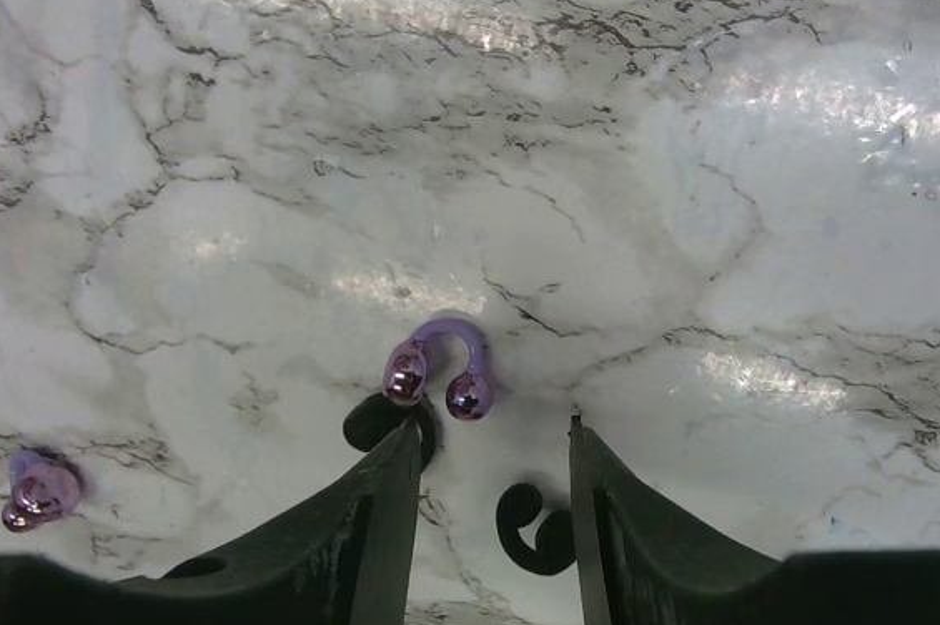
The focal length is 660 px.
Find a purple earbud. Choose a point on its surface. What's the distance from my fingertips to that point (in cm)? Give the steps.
Where the fingertips would meet: at (493, 442), depth ≈ 14.9 cm
Purple earbud: at (44, 486), depth ≈ 20.4 cm
Ahead = object depth - fingertip depth = 20.4 - 14.9 = 5.5 cm
Right of the fingertips ≈ -14.5 cm
Down from the fingertips ≈ 2.2 cm
Distance = sqrt(ahead^2 + right^2 + down^2) = sqrt(5.5^2 + (-14.5)^2 + 2.2^2) = 15.7 cm
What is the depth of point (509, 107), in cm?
15.6
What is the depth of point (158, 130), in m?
0.171
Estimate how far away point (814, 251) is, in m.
0.157
